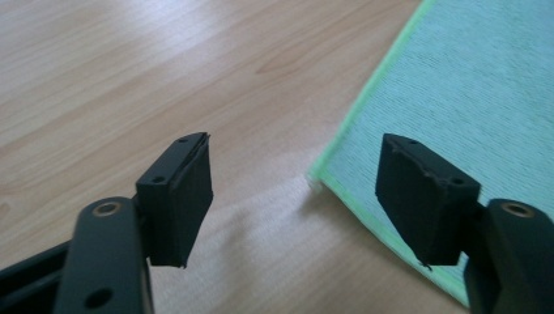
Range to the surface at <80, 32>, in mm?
200 mm.
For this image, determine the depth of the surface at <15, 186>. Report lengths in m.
0.149 m.
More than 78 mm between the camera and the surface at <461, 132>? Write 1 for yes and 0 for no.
1
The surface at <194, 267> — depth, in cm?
13.0 cm.
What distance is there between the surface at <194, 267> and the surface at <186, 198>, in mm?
63 mm.
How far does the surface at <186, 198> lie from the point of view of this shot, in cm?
8.3 cm.
